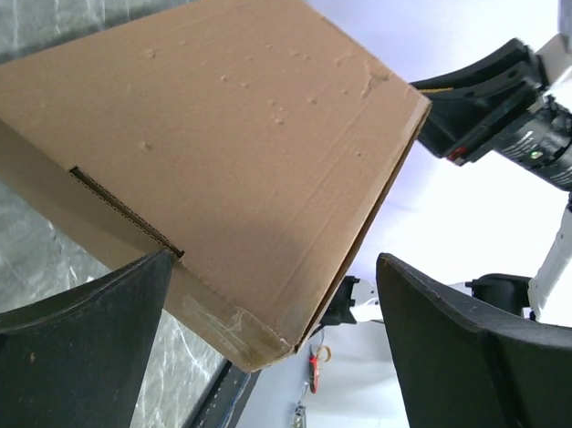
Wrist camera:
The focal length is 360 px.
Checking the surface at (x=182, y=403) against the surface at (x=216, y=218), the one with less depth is the surface at (x=216, y=218).
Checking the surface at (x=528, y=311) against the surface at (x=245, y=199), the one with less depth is the surface at (x=245, y=199).
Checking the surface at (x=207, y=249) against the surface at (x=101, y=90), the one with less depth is the surface at (x=207, y=249).
